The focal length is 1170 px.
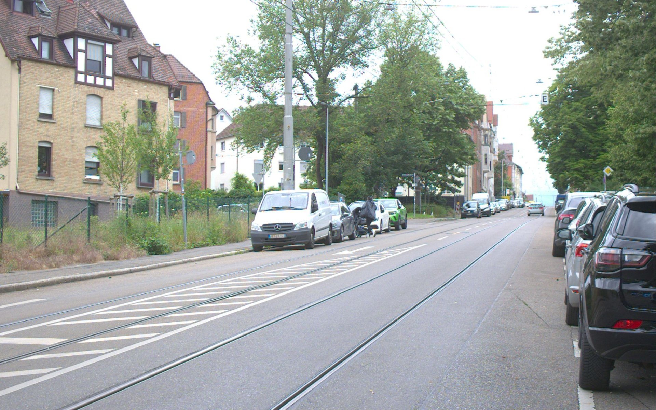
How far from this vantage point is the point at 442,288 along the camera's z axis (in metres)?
19.3

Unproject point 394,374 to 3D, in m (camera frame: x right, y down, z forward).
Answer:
(0.59, 1.47, 9.97)

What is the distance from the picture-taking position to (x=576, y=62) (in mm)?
32688

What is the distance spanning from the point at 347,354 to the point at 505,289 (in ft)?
29.0

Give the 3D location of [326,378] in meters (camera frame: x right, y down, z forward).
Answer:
(0.00, 1.47, 9.74)

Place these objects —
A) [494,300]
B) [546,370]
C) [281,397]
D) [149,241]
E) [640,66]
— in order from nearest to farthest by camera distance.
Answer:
1. [281,397]
2. [546,370]
3. [494,300]
4. [640,66]
5. [149,241]

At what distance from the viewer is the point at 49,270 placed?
79.6 ft

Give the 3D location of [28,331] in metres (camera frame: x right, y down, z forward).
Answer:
(-3.38, 1.47, 13.30)

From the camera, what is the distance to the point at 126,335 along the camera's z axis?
12.8 meters

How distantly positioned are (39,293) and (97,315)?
5.14m

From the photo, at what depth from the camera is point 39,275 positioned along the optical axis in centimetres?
2255

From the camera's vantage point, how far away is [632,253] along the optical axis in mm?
8530

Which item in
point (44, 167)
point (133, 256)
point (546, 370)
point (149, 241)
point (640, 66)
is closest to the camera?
point (546, 370)

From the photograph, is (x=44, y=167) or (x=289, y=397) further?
(x=44, y=167)

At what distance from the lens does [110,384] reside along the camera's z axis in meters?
9.37

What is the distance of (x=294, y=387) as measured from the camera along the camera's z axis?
9.30m

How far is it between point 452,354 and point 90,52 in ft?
189

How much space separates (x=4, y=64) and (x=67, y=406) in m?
57.8

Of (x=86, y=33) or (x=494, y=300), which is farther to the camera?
(x=86, y=33)

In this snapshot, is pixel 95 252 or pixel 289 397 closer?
pixel 289 397

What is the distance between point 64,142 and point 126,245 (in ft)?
118

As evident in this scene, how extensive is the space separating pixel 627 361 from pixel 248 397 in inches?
112

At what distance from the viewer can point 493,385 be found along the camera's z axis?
374 inches
